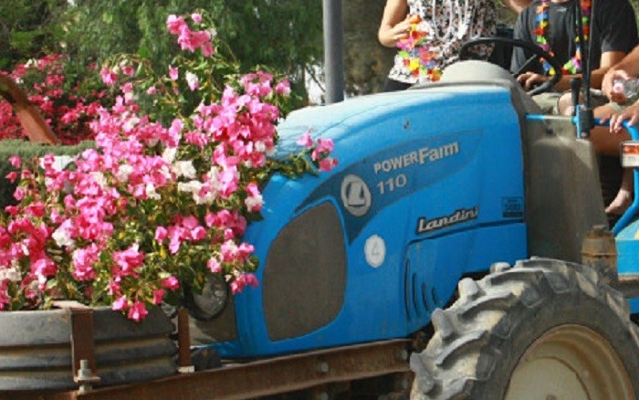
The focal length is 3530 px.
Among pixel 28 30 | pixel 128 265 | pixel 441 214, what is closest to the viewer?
pixel 128 265

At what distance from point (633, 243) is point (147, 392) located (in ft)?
12.9

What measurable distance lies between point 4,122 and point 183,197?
208ft

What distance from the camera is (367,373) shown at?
11.3 metres

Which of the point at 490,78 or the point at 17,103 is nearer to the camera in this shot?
the point at 490,78

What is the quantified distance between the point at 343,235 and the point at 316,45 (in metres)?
64.6

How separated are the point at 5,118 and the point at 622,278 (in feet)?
198

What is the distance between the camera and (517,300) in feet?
35.2

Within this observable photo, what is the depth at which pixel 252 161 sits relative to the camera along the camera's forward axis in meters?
10.8

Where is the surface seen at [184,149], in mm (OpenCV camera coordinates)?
(-413, -155, 10838)

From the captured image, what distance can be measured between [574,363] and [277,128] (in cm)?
124

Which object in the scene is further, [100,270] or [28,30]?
[28,30]

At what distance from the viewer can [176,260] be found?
10.4 metres

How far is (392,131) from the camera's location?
465 inches

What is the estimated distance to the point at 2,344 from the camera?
397 inches

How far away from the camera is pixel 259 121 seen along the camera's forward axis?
1087 centimetres

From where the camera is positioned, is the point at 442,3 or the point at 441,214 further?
the point at 442,3

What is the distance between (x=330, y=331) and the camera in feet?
36.9

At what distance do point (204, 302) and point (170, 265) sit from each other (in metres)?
0.64

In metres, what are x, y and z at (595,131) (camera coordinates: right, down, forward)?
(1.05, -0.26, 13.33)

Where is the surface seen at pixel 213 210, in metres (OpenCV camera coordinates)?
(-0.32, 0.03, 10.57)

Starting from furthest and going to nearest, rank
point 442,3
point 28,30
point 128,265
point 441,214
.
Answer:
point 28,30
point 442,3
point 441,214
point 128,265

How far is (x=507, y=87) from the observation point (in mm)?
12804
